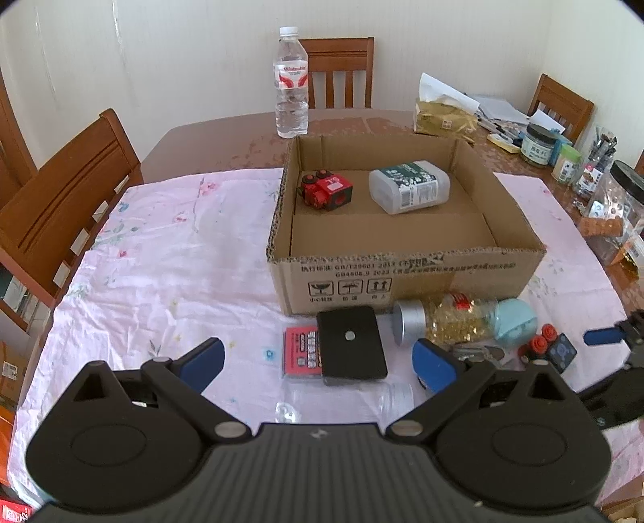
**Question:** To be placed on the red packet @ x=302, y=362, does the cardboard box @ x=376, y=262 have to go down or up in the frame?
**Answer:** down

**Question:** Does the red packet stay within the width that fits between gripper fingers opened to 1.2 centimeters? Yes or no?
**Answer:** no

